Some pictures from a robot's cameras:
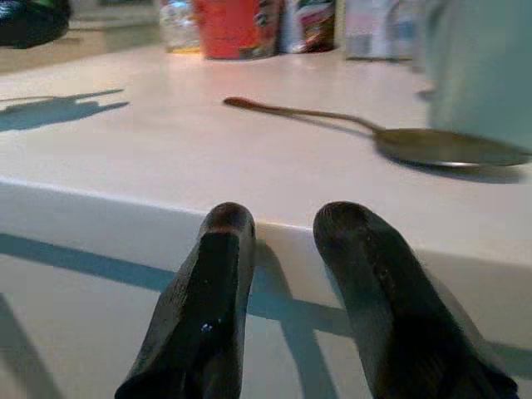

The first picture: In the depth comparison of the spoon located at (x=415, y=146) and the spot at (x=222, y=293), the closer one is the spot at (x=222, y=293).
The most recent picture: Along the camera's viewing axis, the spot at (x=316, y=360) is 15 cm out.
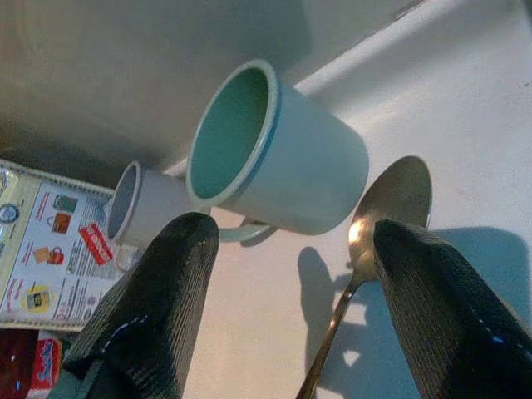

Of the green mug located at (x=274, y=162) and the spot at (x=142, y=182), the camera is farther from the spot at (x=142, y=182).
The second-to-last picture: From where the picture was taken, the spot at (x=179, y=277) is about 7 cm away.
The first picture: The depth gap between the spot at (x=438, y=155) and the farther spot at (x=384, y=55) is 26 cm.
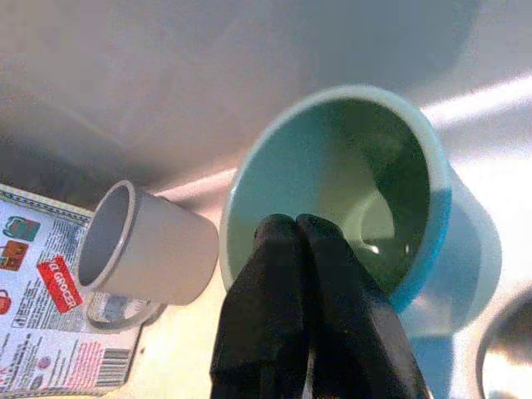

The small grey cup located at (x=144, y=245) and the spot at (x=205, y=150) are 8 cm apart.
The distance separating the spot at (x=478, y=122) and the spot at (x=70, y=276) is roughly 29 cm.
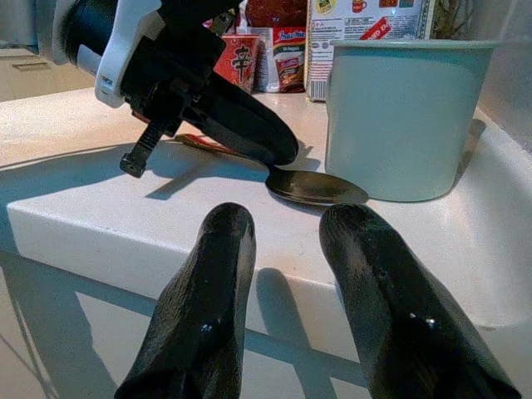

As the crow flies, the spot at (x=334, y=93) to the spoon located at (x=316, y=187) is 6 cm.
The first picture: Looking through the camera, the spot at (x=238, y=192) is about 14 cm away.
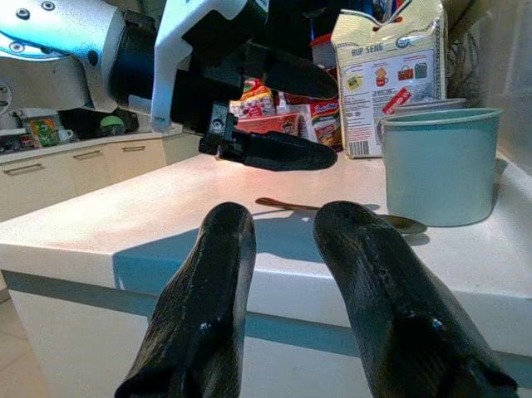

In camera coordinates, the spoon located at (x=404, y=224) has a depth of 25 cm.
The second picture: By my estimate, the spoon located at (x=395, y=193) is 18 cm from the camera.
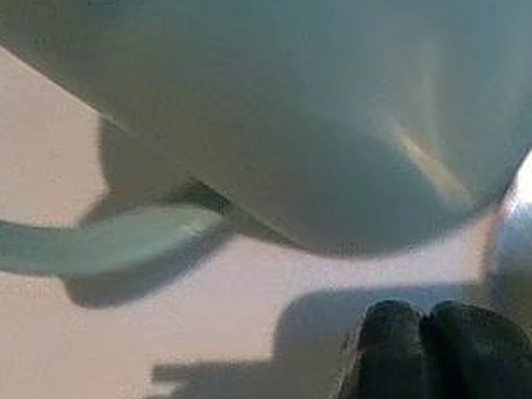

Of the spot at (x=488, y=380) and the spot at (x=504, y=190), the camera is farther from the spot at (x=504, y=190).
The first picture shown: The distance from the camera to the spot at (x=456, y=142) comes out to 16 cm.
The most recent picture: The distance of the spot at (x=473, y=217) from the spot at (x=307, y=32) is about 5 cm.
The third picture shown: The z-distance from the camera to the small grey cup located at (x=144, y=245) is 23 cm.
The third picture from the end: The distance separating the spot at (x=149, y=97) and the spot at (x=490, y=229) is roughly 17 cm.
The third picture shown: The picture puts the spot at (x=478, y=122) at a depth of 14 cm.
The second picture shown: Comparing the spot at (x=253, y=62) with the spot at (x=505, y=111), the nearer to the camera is the spot at (x=505, y=111).
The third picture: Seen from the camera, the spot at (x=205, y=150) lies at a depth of 23 cm.
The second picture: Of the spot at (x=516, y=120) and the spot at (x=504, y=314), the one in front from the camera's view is the spot at (x=504, y=314).
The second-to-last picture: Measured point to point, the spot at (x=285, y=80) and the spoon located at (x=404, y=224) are 14 cm apart.
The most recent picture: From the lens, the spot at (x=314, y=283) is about 14 cm away.
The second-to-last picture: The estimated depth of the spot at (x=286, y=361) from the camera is 25 cm.
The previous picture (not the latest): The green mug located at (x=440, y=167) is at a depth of 24 cm.
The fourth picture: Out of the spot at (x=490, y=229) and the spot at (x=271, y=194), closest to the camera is the spot at (x=490, y=229).
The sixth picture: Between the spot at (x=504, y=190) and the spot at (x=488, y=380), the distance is 5 cm.
